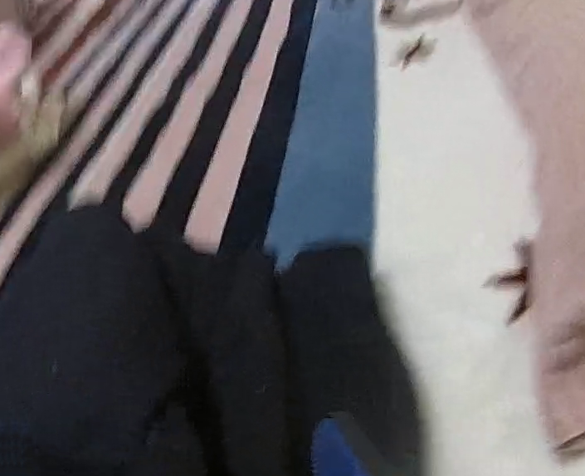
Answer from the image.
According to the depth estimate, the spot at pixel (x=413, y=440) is 19.3 cm from the camera.
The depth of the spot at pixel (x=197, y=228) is 33.8 cm.
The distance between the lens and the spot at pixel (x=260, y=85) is 44.7 cm.
